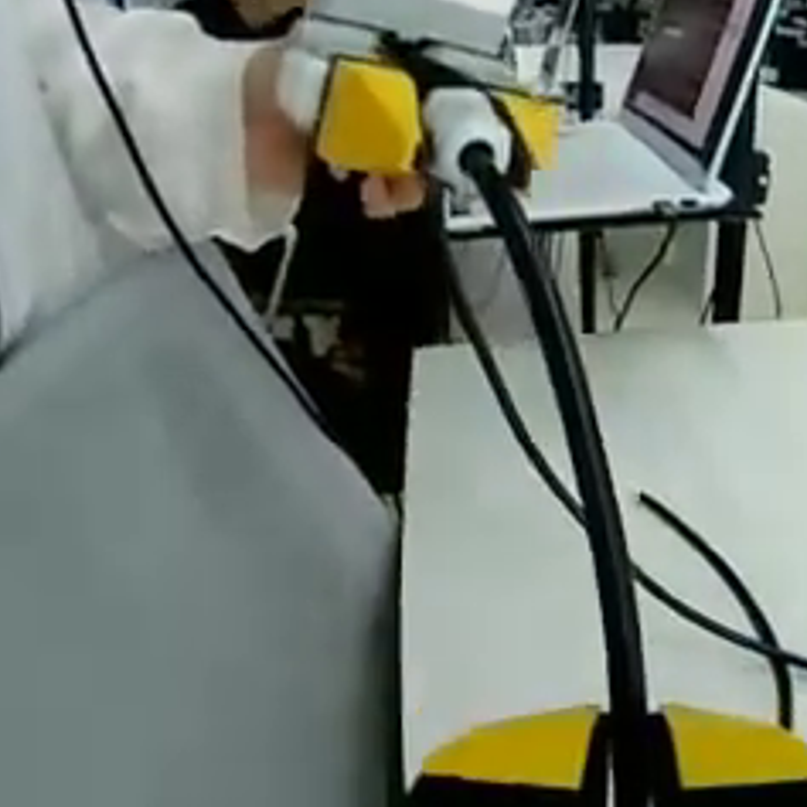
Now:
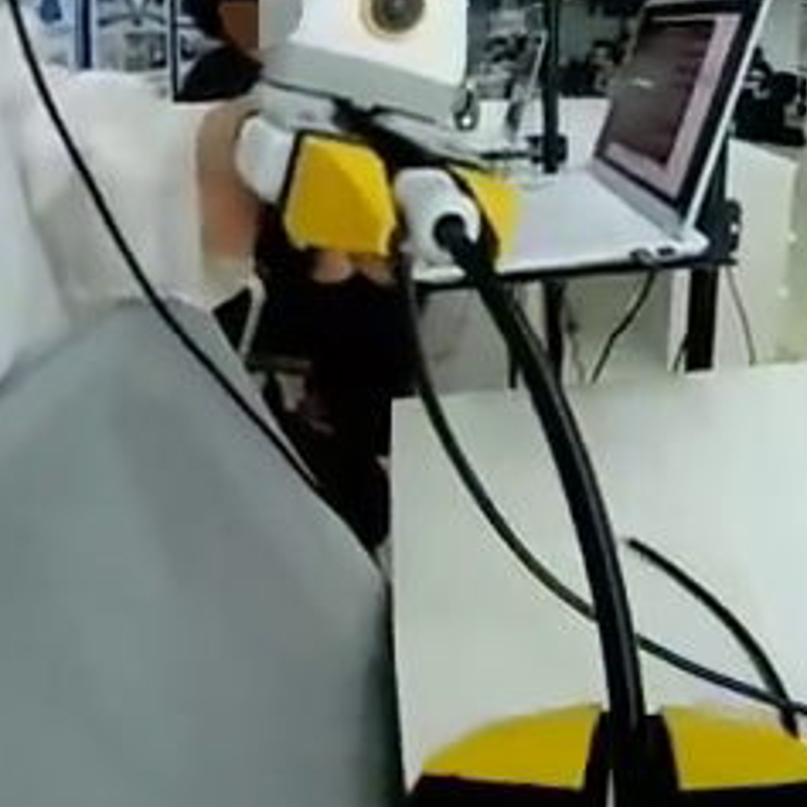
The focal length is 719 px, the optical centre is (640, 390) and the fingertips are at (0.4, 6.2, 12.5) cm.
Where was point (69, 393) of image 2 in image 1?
[94, 340]
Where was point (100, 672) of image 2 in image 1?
[111, 620]
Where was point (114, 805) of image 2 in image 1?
[118, 753]
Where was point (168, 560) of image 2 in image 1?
[182, 509]
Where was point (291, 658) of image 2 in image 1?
[300, 612]
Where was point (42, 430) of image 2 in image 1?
[66, 376]
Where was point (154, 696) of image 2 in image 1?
[162, 645]
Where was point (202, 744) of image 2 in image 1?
[206, 694]
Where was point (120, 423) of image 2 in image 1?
[143, 371]
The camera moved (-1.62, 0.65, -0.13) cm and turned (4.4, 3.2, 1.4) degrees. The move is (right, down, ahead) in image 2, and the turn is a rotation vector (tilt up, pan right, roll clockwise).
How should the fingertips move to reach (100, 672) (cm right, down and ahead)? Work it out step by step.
Match in image 1: (111, 620)
Lens distortion: large, but it mostly cancels out here
With the camera's turn undone = (111, 620) rotated by (-4.4, -3.2, -1.4) degrees = (36, 709)
Shift in x = 36 - 100 = -64 px
Pixels from centre = 36 - 640 = -604 px
Depth = (focal length * move right - pixels from centre * move ahead) / shift = (719 * (-1.62) - (-604) * (-0.13)) / (-64) = (-1164.78 - 78.52) / (-64) = -1243.3 / (-64) = 19.4 cm
Right of the camera ≈ -19.9 cm
Down from the camera ≈ 10.4 cm
Offset = (right, down, depth) - fingertips = (-19.9, 10.4, 19.4) - (0.4, 6.2, 12.5) = (-20.3, 4.2, 6.9) cm
Would the fingertips close on that exact spot? no
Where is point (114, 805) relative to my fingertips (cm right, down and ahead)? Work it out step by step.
Match in image 1: (118, 753)
Lens distortion: large, but it mostly cancels out here
With the camera's turn undone = (118, 753) rotated by (-4.4, -3.2, -1.4) degrees = (39, 858)
Shift in x = 39 - 114 = -75 px
Pixels from centre = 39 - 640 = -601 px
Depth = (focal length * move right - pixels from centre * move ahead) / shift = (719 * (-1.62) - (-601) * (-0.13)) / (-75) = (-1164.78 - 78.13) / (-75) = -1242.91 / (-75) = 16.6 cm
Right of the camera ≈ -18.2 cm
Down from the camera ≈ 14.4 cm
Offset = (right, down, depth) - fingertips = (-18.2, 14.4, 16.6) - (0.4, 6.2, 12.5) = (-18.6, 8.2, 4.1) cm
Would the fingertips close on that exact spot? no
